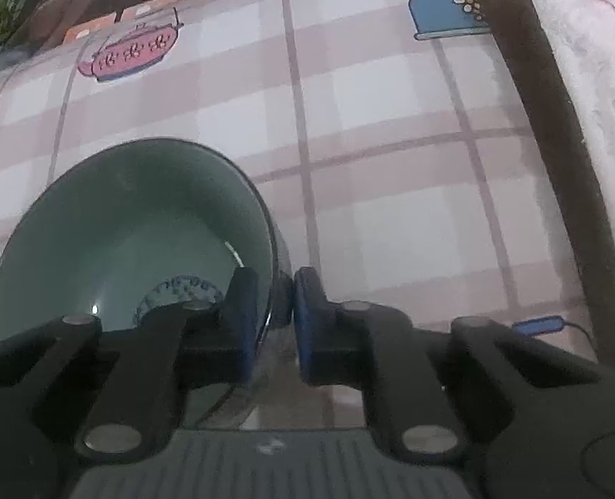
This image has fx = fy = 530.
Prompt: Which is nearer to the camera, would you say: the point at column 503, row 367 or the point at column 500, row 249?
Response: point at column 503, row 367

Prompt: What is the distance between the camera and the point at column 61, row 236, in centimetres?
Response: 17.2

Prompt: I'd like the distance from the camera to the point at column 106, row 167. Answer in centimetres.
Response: 16.6

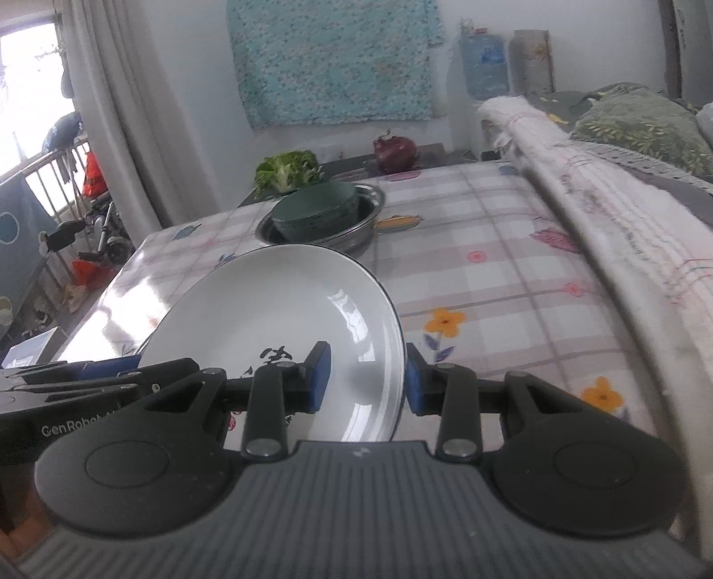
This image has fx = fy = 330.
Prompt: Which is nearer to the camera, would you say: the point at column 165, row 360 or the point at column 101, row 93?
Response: point at column 165, row 360

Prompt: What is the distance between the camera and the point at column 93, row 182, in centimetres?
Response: 164.3

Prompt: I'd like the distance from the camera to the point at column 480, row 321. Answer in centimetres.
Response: 26.9

